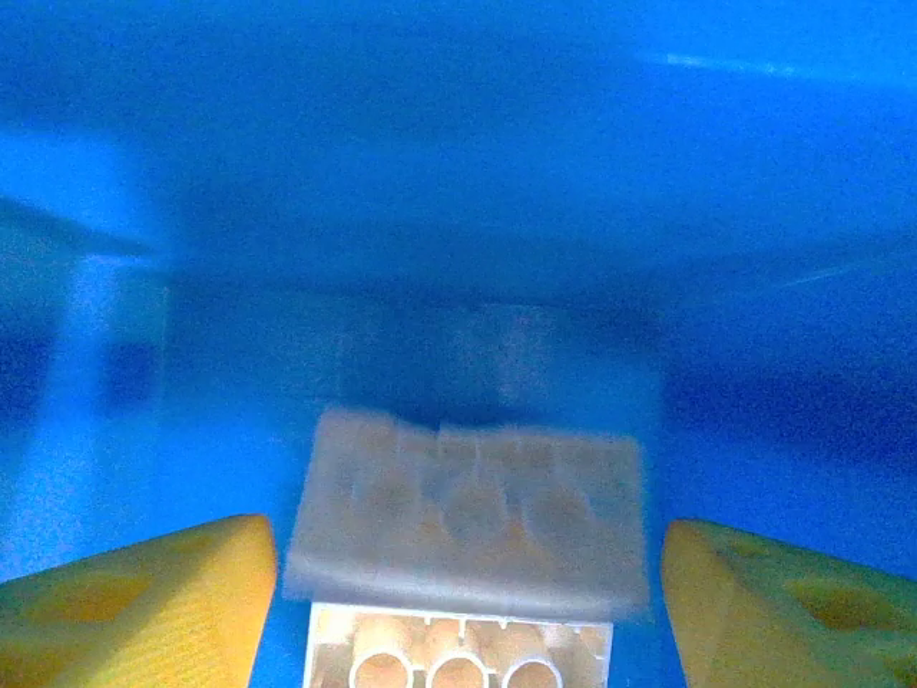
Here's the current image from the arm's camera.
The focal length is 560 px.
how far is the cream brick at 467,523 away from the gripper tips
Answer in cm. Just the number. 2.6
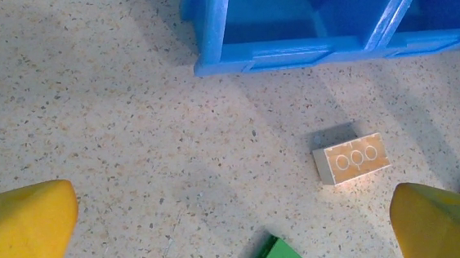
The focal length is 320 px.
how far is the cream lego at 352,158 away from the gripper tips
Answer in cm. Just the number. 21.8
